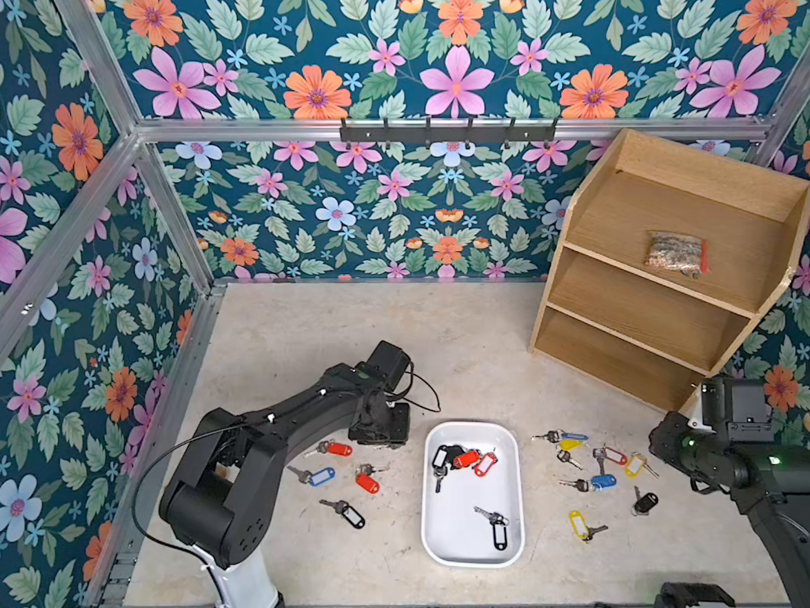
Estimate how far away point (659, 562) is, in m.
0.832
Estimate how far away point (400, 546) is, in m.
0.843
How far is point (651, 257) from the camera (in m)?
0.803
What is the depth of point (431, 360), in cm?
111.5
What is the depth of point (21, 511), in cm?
72.4
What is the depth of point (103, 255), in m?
0.902
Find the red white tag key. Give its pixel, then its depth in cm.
(602, 453), 94.4 cm
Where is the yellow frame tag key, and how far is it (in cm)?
(585, 532), 85.2 cm
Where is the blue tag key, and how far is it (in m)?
(607, 480), 0.912 m
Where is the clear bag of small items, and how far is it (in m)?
(689, 255), 0.787 m
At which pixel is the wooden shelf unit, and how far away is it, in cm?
(670, 250), 79.9 cm
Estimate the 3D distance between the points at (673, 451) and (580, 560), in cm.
26.7
